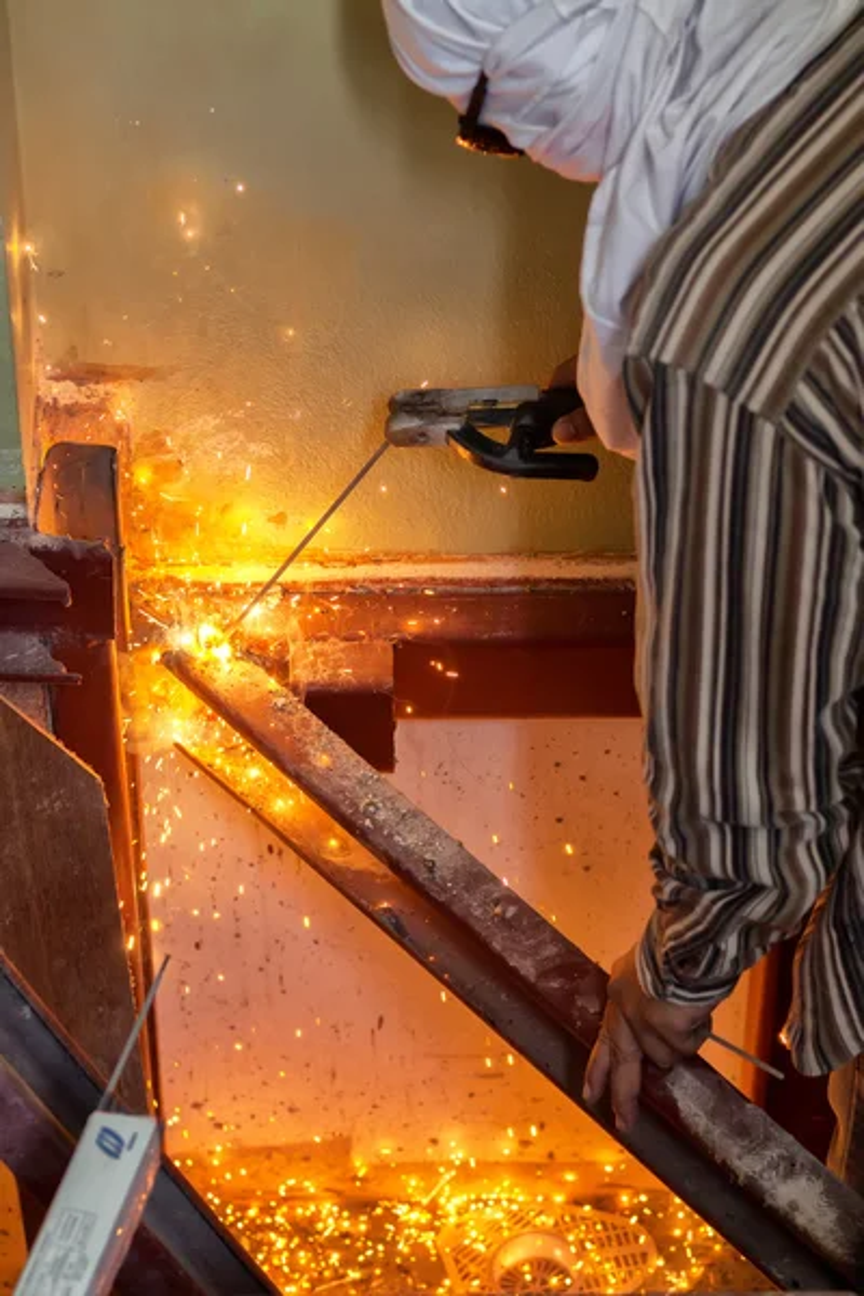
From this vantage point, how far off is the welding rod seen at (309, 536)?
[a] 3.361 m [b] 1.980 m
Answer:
b
